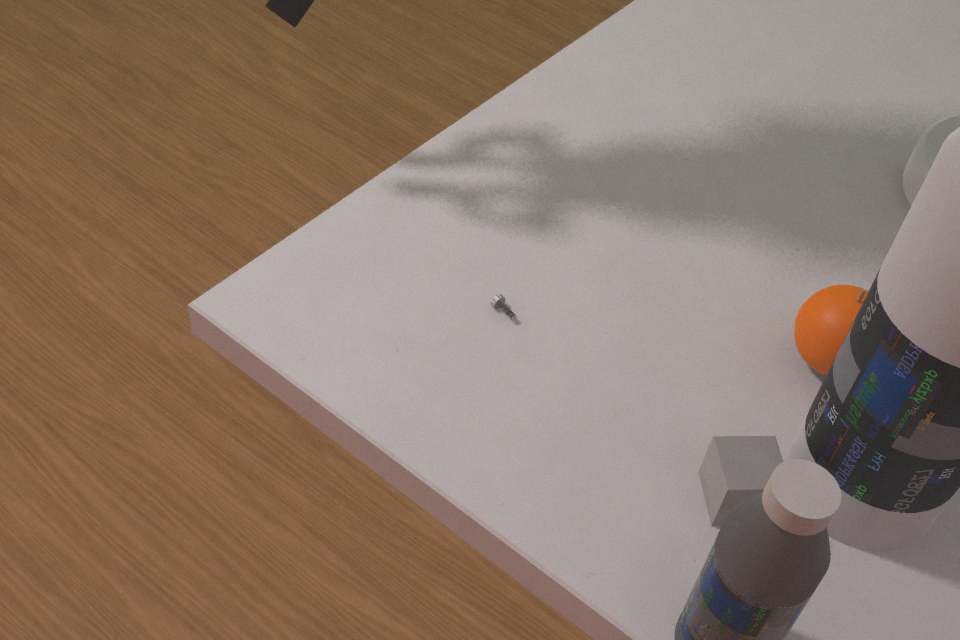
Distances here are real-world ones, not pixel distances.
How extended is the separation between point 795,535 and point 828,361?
22.9 centimetres

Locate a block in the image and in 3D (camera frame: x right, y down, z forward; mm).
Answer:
(736, 471), at (139, 82, 605)

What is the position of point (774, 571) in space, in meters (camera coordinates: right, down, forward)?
(0.127, 0.109, 0.482)

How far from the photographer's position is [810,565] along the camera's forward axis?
0.482 meters

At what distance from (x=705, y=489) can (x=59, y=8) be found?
1.919 m

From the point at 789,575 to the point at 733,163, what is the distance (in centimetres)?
43.2

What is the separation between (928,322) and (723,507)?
0.162m

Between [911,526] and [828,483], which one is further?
[911,526]

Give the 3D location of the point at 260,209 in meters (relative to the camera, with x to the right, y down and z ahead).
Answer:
(-0.359, -0.181, 1.825)

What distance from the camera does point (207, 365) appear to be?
1.597 metres

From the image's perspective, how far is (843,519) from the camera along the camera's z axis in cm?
61.0

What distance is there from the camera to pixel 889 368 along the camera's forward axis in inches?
21.06

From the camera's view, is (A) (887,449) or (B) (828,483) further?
(A) (887,449)

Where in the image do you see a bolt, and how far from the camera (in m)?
(499, 303), 0.715 m

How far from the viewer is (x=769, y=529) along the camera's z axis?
1.567 ft

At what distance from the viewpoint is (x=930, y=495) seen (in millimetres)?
581

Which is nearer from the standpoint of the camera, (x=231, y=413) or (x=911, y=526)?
(x=911, y=526)

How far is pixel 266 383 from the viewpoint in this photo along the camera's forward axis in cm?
69.0

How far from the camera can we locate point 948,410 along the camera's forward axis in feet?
1.734
